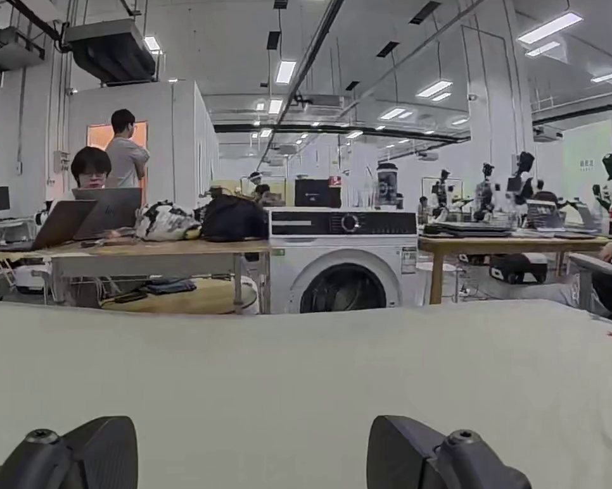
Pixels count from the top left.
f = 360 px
1. From where this photo was taken, how far away is pixel [402, 397]?
1.7 feet
2. From where this photo was taken, how far away is pixel [469, 30]?
19.4 feet
3. From where this photo was taken, how far away is pixel [308, 157]?
26.5 feet
4. From where this photo was taken, how far away is pixel [38, 37]?
13.0 feet
